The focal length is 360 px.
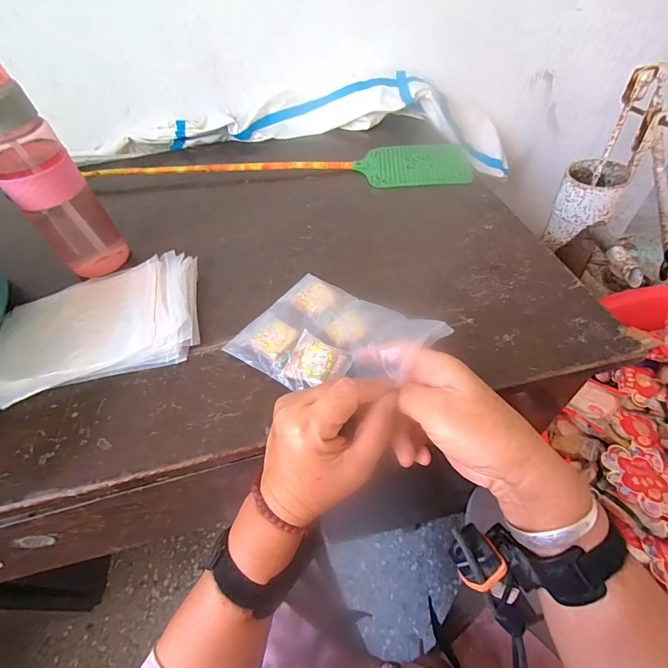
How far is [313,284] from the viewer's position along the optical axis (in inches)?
16.00

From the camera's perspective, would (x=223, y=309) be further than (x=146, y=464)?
Yes

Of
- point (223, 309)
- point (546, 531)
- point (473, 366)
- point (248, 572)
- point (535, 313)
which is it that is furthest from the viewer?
point (223, 309)

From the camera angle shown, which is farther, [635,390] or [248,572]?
[635,390]

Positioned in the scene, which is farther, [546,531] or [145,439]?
[145,439]

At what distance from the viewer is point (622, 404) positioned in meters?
0.60

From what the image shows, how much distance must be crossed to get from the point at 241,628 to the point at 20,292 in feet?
1.52

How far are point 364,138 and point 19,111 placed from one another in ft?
1.72

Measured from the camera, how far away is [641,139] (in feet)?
2.06

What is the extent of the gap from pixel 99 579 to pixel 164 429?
643mm

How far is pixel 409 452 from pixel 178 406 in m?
0.21

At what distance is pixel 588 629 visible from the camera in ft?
0.78

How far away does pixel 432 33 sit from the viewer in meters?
0.65

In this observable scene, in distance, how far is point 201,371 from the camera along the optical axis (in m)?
0.37

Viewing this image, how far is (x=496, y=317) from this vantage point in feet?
1.25

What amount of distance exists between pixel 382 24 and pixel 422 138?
0.19 meters

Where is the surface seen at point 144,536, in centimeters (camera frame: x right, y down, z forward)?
(-20.6, 22.1, 39.6)

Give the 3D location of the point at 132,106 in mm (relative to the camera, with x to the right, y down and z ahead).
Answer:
(-361, -407, 651)

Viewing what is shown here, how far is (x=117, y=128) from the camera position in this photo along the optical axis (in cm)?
66.3

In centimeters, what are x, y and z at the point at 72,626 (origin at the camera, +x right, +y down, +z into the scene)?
(-61.1, 68.4, 84.9)

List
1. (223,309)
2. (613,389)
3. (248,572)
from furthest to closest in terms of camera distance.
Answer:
(613,389), (223,309), (248,572)

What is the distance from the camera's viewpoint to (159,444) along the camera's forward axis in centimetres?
31.6

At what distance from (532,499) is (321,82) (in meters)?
0.73
